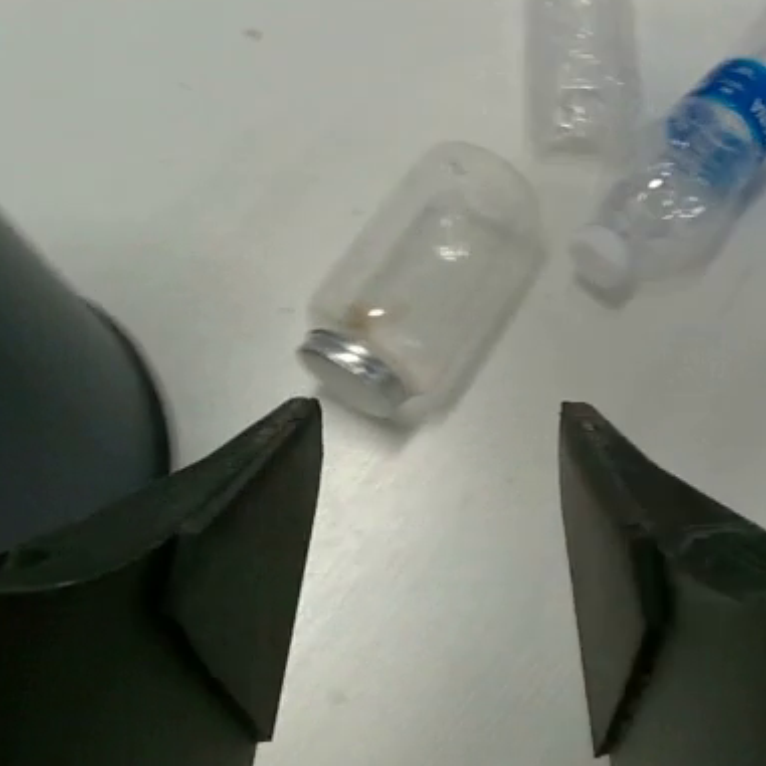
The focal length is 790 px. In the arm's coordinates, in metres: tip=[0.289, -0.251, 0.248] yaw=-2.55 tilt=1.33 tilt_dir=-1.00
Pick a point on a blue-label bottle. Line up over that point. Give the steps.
Blue-label bottle: at (722, 143)
Spot straight below the gripper: (415, 589)
Gap right in the picture ≈ 0.158 m
Gap up in the picture ≈ 0.224 m
Picture right, in the arm's axes = (cos(yaw), sin(yaw)) = (cos(-2.55), sin(-2.55)) = (-0.830, -0.558)
Picture up, in the arm's axes = (-sin(yaw), cos(yaw)) = (0.558, -0.830)
Move = gap right × picture right + gap up × picture up = 0.158 × (-0.830, -0.558) + 0.224 × (0.558, -0.830) = (-0.006, -0.274) m
New position = tip + move = (0.289, -0.251) + (-0.006, -0.274) = (0.283, -0.525) m
Length of the move = √((-0.006)² + (-0.274)²) = 0.274 m
Already lined up (within 0.02 m)? 0.274 ≥ 0.02, so no
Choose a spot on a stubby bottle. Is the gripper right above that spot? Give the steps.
Stubby bottle: at (427, 280)
Spot straight below the gripper: (415, 589)
Gap right in the picture ≈ 0.002 m
Gap up in the picture ≈ 0.152 m
Picture right, in the arm's axes = (cos(yaw), sin(yaw)) = (cos(-2.55), sin(-2.55)) = (-0.830, -0.558)
Picture up, in the arm's axes = (-sin(yaw), cos(yaw)) = (0.558, -0.830)
Move = gap right × picture right + gap up × picture up = 0.002 × (-0.830, -0.558) + 0.152 × (0.558, -0.830) = (0.083, -0.127) m
New position = tip + move = (0.289, -0.251) + (0.083, -0.127) = (0.372, -0.378) m
Length of the move = √(0.083² + (-0.127)²) = 0.152 m
Lined up (within 0.02 m)? 0.152 ≥ 0.02, so no
